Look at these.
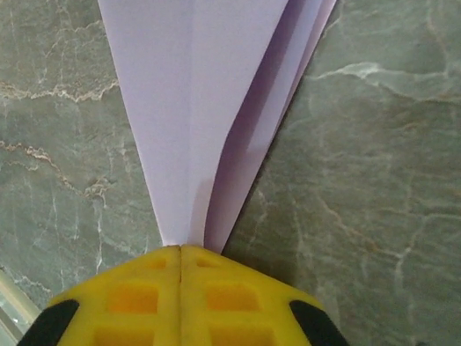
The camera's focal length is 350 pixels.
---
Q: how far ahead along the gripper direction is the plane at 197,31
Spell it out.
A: two centimetres
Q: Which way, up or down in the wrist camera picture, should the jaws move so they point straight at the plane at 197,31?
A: up
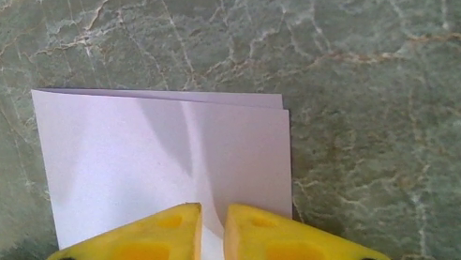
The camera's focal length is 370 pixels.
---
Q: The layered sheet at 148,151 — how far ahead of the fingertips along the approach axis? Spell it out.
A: two centimetres
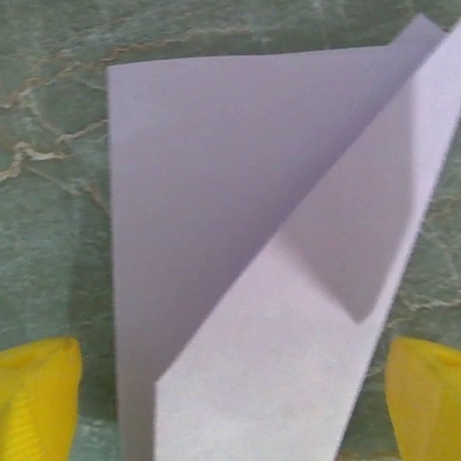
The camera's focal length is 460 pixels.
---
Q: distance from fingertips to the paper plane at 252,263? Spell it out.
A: two centimetres
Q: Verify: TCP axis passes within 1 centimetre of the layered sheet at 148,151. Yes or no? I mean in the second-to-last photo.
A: no
